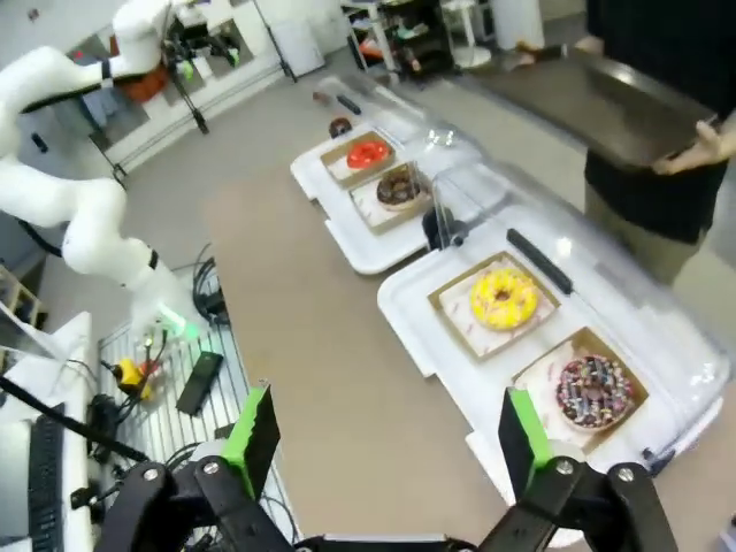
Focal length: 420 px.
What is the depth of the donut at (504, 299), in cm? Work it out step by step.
True size ≈ 9.4 cm
Edge pixels: (474, 314), (534, 284)
Size in pixels = √((534 - 474)² + (314 - 284)²) = 67 px
Depth = focal length × true size / size in pixels = 420 × 9.4 / 67 = 58.9 cm
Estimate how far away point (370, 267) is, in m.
0.680
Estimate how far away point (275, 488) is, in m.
0.666
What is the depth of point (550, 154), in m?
2.036
